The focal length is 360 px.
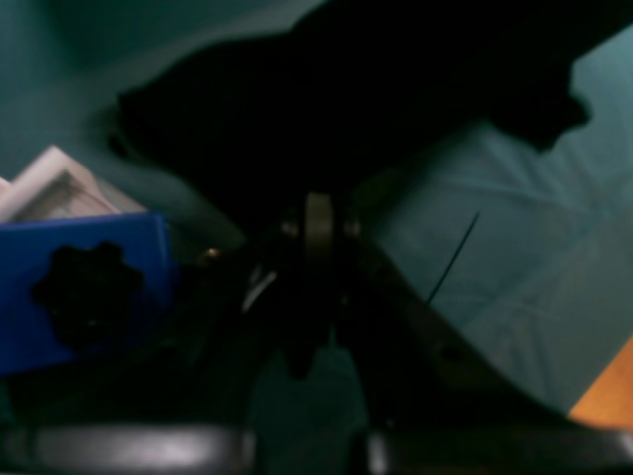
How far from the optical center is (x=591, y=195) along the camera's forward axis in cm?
49.0

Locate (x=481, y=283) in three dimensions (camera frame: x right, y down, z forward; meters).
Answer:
(0.190, 0.053, 0.412)

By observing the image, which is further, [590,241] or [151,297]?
[590,241]

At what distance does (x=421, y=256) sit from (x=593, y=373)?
293 mm

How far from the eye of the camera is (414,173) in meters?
0.40

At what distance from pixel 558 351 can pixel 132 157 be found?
519mm

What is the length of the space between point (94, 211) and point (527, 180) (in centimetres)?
48.1

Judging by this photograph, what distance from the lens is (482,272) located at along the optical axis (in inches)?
16.30

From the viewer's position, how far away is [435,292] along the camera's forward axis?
39.1 centimetres

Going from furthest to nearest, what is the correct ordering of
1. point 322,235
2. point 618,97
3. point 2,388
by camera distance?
point 618,97, point 2,388, point 322,235

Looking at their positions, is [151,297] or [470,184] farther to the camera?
[470,184]

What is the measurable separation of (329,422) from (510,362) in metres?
0.23

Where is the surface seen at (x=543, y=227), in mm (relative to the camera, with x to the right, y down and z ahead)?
(288, -12, 453)

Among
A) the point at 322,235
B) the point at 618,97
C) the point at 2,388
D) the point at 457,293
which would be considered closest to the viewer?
the point at 322,235

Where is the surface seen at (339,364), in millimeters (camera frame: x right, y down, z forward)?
(23, 124, 348)

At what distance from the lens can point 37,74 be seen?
0.954ft

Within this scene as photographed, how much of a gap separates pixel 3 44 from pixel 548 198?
0.59 m

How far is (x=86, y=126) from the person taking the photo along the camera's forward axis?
299 millimetres

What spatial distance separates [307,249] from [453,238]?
345 millimetres

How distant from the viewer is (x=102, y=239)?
0.833 ft

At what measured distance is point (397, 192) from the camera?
39.1 cm

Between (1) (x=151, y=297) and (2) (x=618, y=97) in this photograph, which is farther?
(2) (x=618, y=97)

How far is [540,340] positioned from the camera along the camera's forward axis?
431 millimetres
